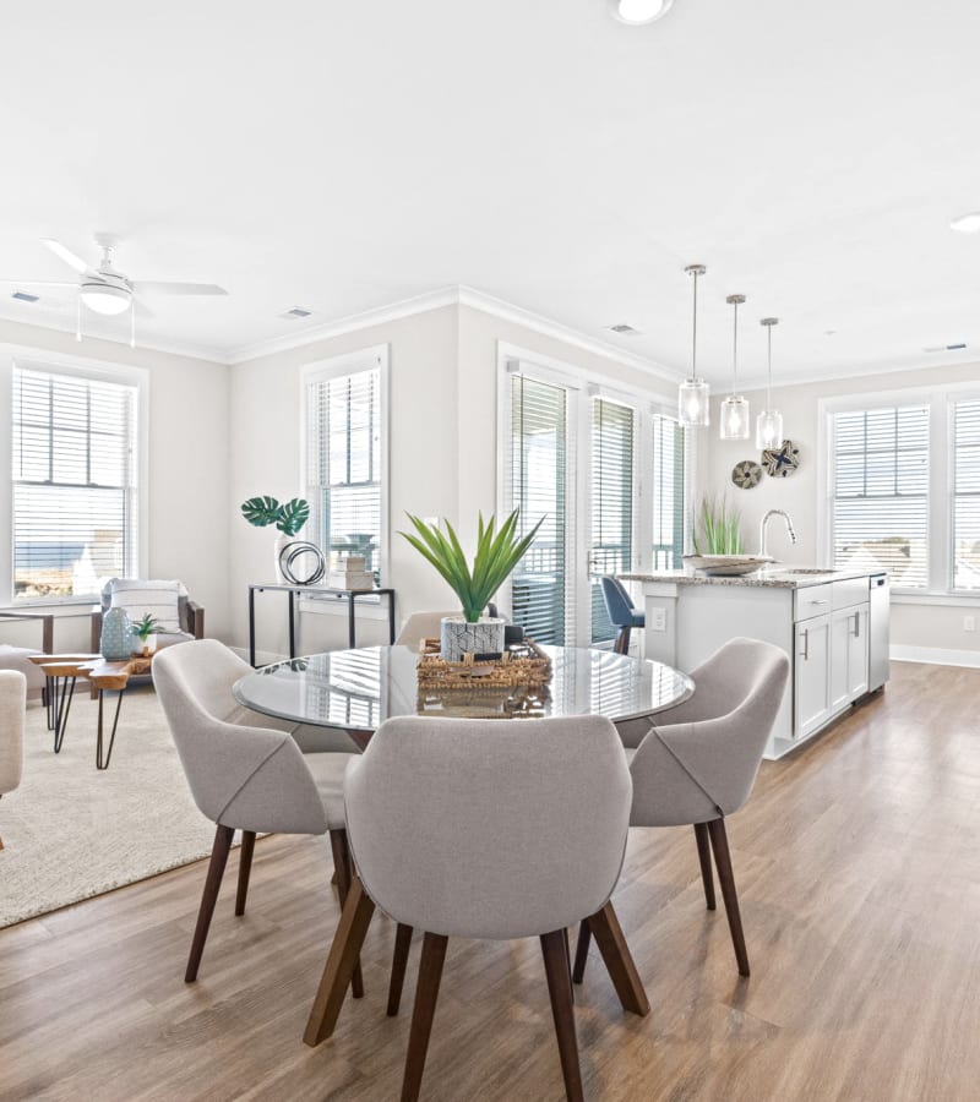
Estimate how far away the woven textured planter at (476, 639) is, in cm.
210.0
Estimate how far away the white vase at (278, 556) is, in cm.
598.0
